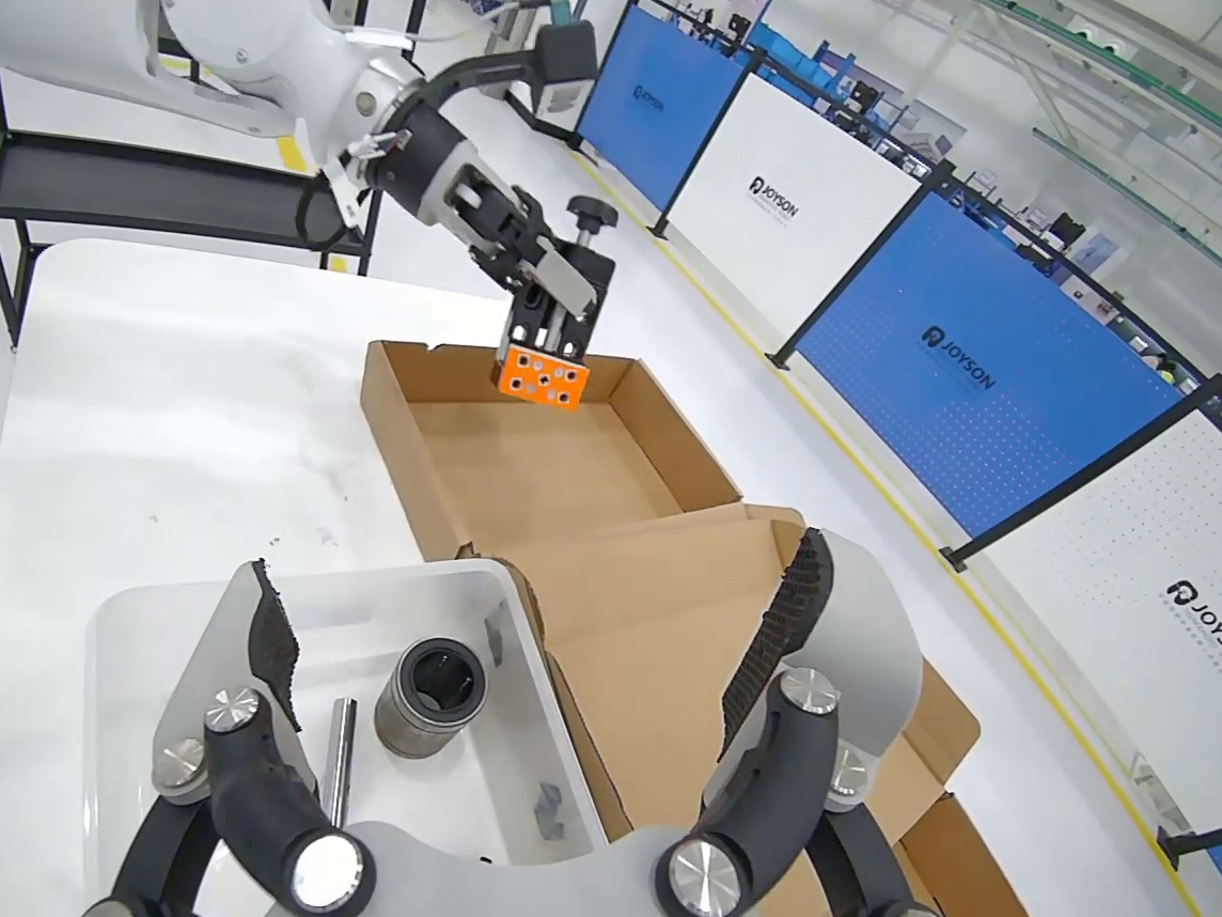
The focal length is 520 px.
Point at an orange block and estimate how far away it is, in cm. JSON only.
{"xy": [546, 378], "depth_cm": 35.5}
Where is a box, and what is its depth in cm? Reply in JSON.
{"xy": [654, 607], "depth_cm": 39.4}
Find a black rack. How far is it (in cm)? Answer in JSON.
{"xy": [143, 189], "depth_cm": 105.5}
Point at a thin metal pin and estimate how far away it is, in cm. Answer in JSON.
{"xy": [341, 758], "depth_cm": 29.7}
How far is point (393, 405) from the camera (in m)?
0.415
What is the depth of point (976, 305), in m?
2.310
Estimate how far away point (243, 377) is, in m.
0.435
